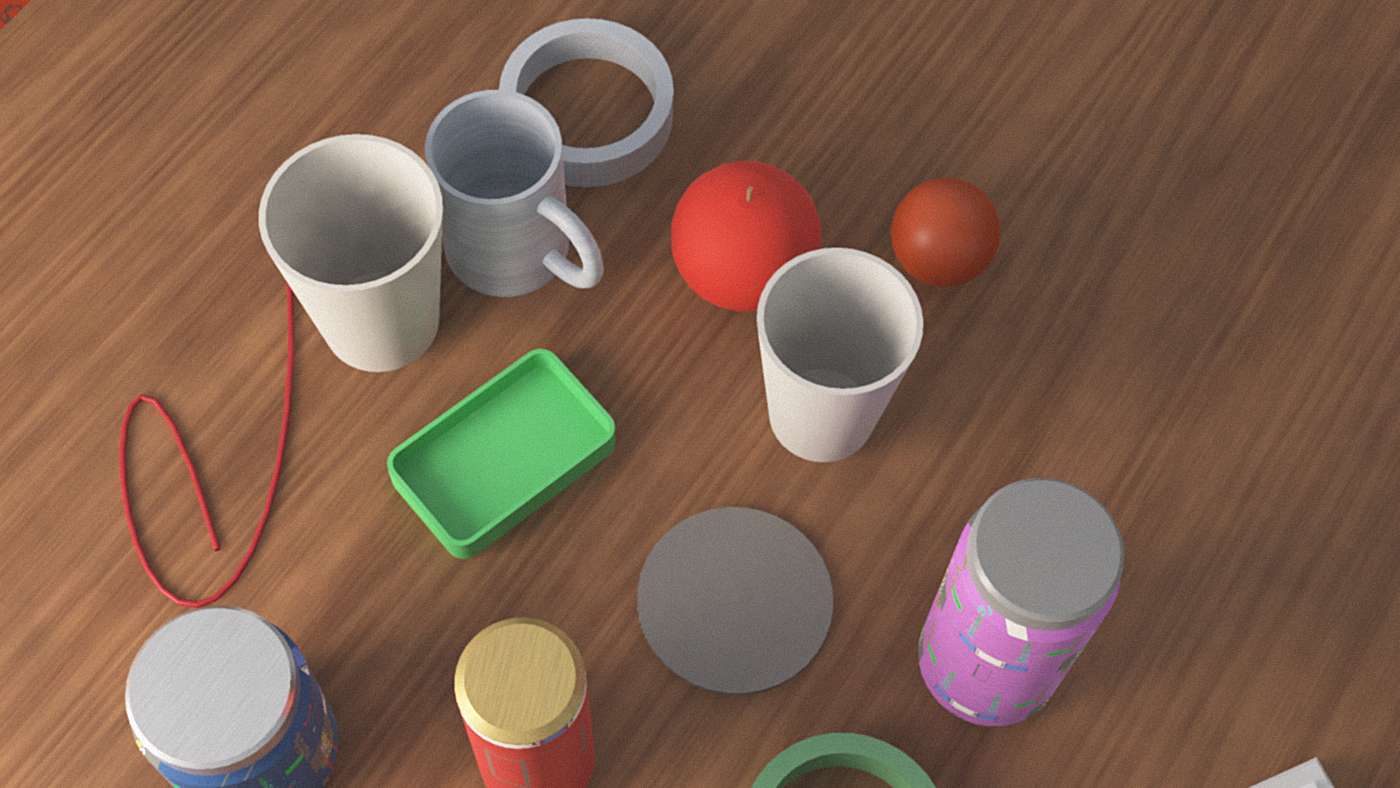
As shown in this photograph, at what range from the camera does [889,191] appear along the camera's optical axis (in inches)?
39.68

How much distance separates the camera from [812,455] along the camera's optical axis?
929 mm

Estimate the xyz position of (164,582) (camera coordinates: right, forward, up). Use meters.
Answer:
(-0.261, 0.901, -0.092)

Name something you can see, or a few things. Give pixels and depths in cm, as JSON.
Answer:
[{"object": "coaster", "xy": [734, 601], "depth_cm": 89.9}]

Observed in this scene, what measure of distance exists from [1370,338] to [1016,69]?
0.797 ft

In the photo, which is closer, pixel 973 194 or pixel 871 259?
pixel 871 259

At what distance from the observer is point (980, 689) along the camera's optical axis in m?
0.830

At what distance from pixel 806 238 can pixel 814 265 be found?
54 mm

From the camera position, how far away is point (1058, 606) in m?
0.745

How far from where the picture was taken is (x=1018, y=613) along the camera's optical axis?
0.746 m

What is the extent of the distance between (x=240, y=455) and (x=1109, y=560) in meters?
0.437

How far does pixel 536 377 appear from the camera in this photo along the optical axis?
95.1 centimetres

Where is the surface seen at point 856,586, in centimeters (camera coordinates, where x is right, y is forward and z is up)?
(7.7, 90.9, -9.4)

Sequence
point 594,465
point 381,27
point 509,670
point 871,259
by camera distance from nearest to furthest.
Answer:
1. point 509,670
2. point 871,259
3. point 594,465
4. point 381,27

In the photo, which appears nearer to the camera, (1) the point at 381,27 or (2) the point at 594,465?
(2) the point at 594,465

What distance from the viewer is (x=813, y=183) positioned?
1009mm

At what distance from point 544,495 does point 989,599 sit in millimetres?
255

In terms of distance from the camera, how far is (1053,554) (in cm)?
75.5
